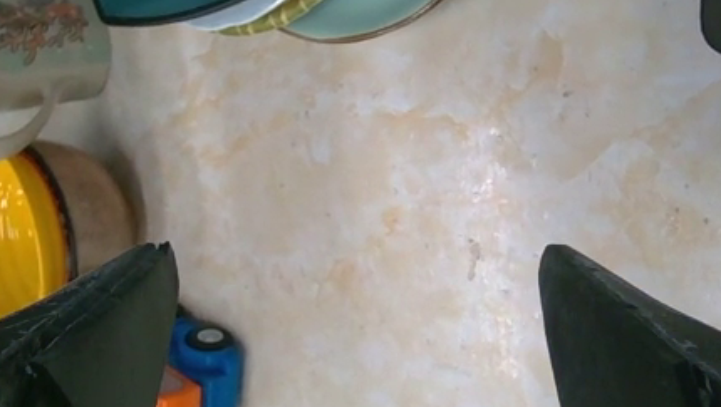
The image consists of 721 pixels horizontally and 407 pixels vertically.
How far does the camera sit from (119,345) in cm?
11.6

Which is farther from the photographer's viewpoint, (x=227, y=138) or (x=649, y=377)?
(x=227, y=138)

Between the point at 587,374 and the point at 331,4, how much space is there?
0.254 metres

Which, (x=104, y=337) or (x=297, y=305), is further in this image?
(x=297, y=305)

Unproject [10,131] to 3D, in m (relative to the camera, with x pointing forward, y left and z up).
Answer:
(0.455, 0.220, 0.046)

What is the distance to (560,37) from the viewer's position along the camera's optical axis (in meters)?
0.288

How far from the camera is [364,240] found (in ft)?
1.227

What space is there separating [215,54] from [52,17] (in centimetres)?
11.9

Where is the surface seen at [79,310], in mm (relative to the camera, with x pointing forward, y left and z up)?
(104, 40, -15)

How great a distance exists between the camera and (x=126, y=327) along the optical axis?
11.9 centimetres

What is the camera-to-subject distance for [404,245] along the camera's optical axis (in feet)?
1.173

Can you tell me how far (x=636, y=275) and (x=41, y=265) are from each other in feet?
1.047

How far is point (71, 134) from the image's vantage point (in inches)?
21.24

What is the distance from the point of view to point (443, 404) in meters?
0.360

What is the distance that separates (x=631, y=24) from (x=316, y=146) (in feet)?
0.573

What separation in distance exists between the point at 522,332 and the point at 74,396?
25.3cm

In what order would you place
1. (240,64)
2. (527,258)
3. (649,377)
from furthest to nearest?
(240,64) > (527,258) > (649,377)

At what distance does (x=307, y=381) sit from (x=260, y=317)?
0.047 metres

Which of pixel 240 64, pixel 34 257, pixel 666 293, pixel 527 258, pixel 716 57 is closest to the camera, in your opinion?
pixel 716 57

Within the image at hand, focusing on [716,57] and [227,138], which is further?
[227,138]

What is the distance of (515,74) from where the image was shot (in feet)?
0.996

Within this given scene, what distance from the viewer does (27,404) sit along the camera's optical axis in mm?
87

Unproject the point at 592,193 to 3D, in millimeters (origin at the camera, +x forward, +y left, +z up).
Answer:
(292, -94, 4)
